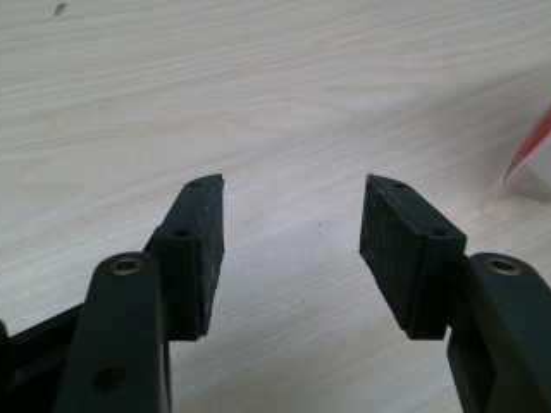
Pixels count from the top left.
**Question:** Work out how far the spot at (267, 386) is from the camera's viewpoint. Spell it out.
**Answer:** Five inches

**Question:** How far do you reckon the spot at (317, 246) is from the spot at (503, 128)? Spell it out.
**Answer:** Five inches

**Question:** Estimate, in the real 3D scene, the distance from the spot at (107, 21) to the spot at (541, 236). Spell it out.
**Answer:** Ten inches

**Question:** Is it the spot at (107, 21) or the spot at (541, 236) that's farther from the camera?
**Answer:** The spot at (107, 21)

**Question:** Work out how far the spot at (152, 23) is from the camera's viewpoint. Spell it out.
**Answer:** Nine inches

